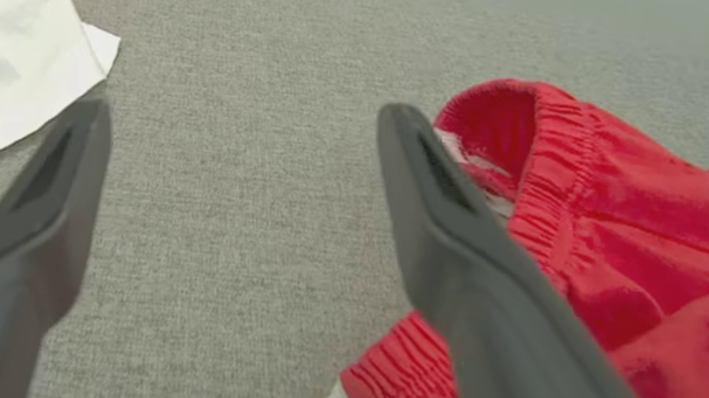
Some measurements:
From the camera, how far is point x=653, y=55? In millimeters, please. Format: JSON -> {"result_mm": 432}
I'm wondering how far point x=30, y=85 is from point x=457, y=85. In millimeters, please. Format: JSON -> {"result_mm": 199}
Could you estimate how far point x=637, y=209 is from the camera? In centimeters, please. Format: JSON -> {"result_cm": 20.2}
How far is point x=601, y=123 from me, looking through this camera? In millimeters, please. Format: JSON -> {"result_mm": 225}
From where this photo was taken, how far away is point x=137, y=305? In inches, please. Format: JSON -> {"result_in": 7.9}
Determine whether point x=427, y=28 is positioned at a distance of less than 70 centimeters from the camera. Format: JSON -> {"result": true}
